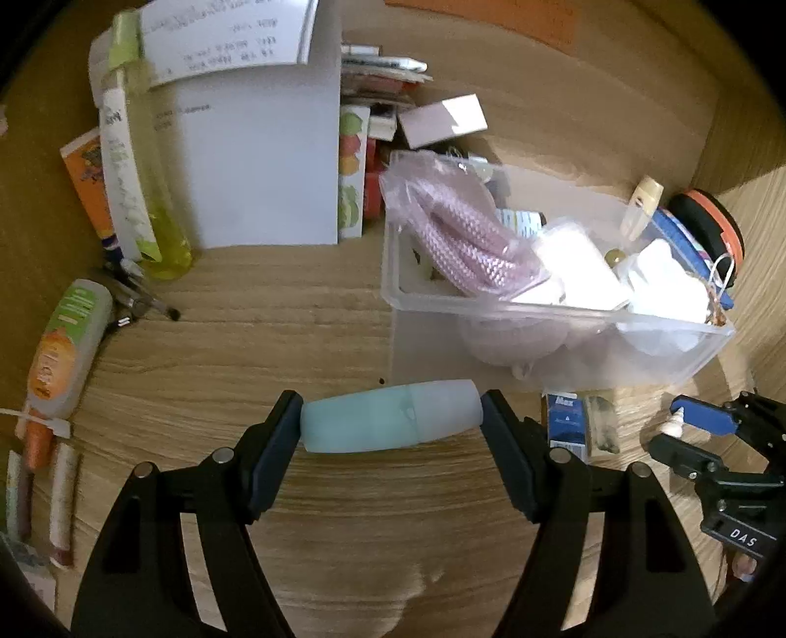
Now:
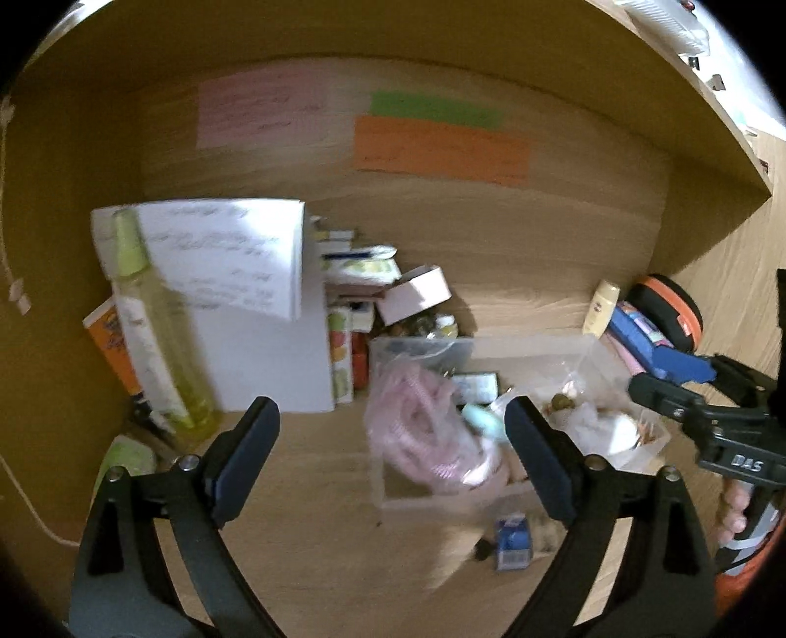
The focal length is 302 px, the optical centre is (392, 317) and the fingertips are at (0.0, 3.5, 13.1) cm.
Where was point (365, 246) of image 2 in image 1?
[391, 56]
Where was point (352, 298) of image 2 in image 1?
[372, 96]
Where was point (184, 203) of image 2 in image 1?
out of view
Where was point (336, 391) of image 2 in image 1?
[342, 218]
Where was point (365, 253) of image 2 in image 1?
[391, 63]
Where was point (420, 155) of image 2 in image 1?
out of view
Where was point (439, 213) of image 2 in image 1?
[475, 54]
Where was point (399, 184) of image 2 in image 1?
[432, 22]
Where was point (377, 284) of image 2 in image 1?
[405, 79]
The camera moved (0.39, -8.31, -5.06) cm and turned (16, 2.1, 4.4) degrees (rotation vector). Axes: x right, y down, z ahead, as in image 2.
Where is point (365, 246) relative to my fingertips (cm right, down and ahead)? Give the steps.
In image 1: (391, 56)
Lens distortion: too large to triangulate
Depth by eye ≈ 27.6 cm
Right of the camera ≈ -2.5 cm
Down from the camera ≈ -6.7 cm
Offset = (right, down, depth) − fingertips = (-2.5, -6.7, 27.6) − (0.0, 3.5, 13.1) = (-2.5, -10.2, 14.5) cm
Between the fingers? no
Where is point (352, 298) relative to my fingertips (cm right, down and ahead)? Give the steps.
In image 1: (372, 96)
Lens distortion: too large to triangulate
Depth by eye ≈ 25.9 cm
Right of the camera = (x − centre x) × depth / focal length = (352 − 392) × 25.9 / 302 = -3.4 cm
Down from the camera = (y − centre y) × depth / focal length = (298 − 317) × 25.9 / 302 = -1.6 cm
Offset = (right, down, depth) − fingertips = (-3.4, -1.6, 25.9) − (0.0, 3.5, 13.1) = (-3.4, -5.1, 12.8) cm
Between the fingers? no
